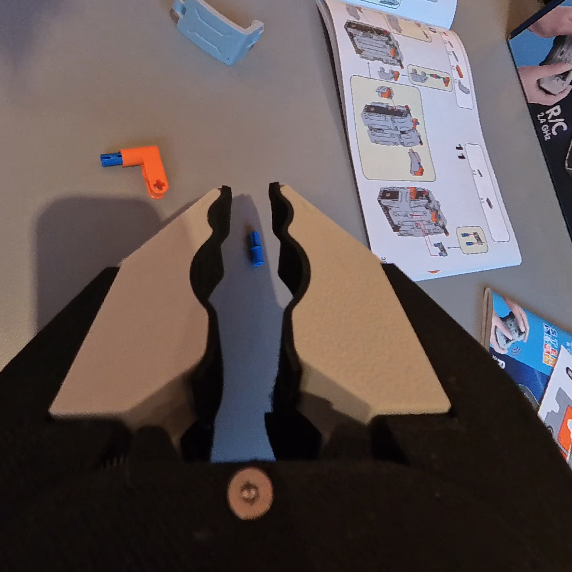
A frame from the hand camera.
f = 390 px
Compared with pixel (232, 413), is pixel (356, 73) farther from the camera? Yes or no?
yes
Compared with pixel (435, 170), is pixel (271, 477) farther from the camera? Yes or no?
no
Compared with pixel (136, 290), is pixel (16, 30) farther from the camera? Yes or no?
yes
